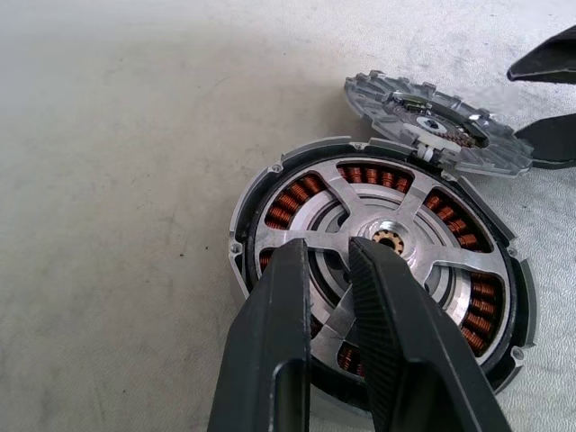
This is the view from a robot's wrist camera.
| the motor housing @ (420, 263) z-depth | 10.7 cm. |
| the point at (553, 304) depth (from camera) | 13.0 cm. |
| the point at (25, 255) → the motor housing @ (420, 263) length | 13.1 cm. |
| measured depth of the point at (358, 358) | 8.5 cm. |
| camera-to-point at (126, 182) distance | 14.5 cm. |
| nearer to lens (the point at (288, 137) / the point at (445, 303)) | The point at (445, 303). |
